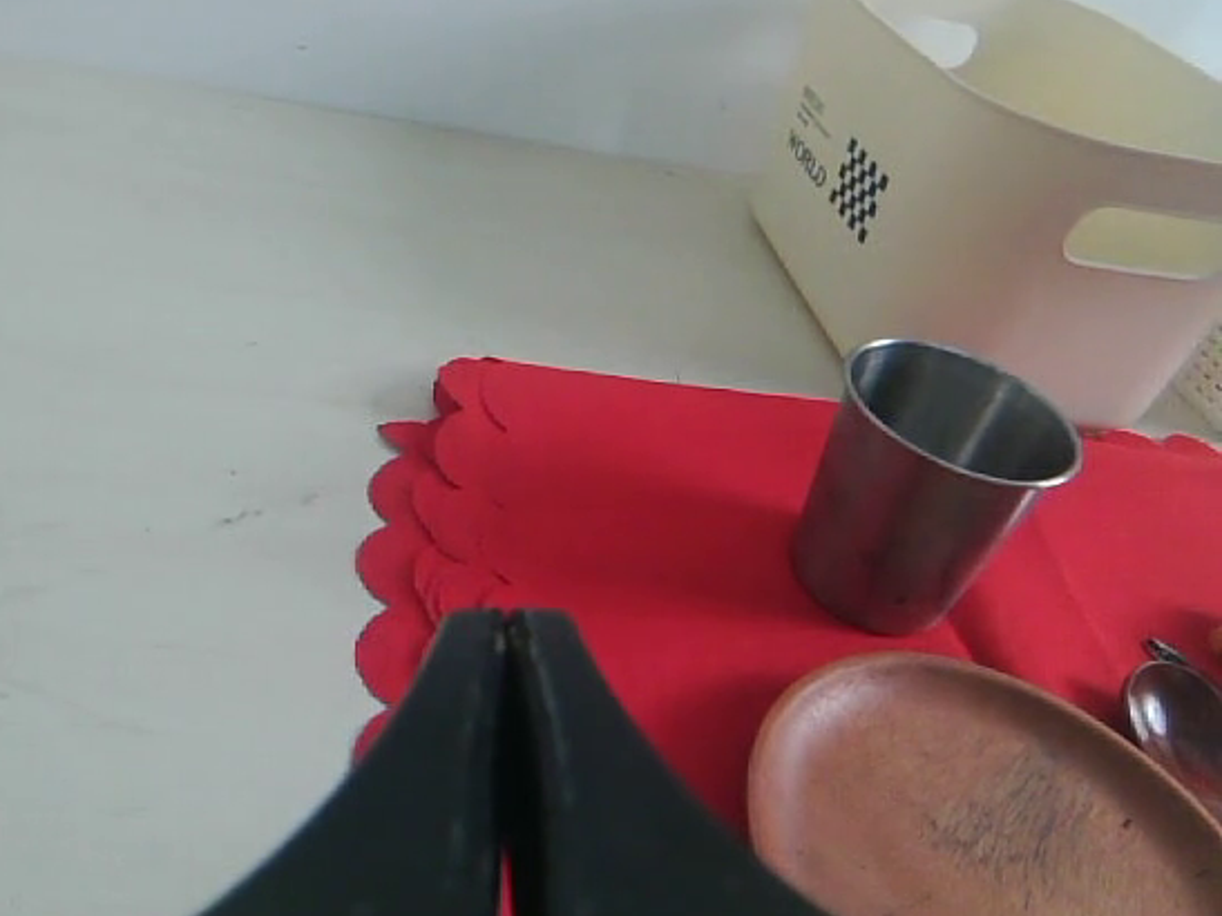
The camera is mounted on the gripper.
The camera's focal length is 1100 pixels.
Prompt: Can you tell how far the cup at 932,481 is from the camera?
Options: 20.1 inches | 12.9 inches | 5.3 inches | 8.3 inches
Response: 12.9 inches

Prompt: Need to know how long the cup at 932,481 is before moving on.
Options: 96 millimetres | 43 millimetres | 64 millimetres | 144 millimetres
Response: 96 millimetres

